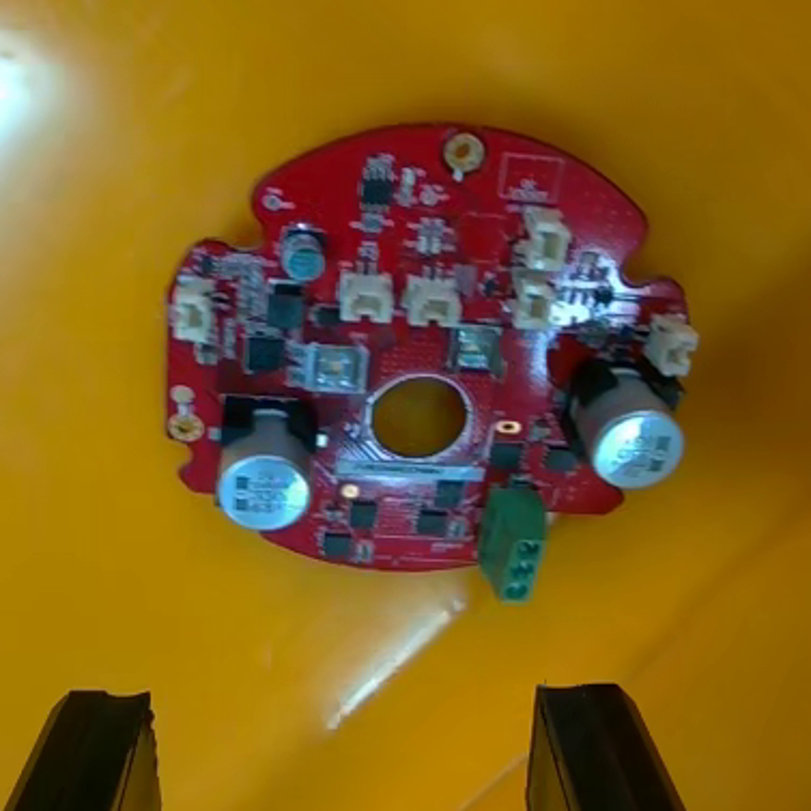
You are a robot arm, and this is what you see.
the board depth from viewpoint (mm): 148
true width of the board (mm): 88
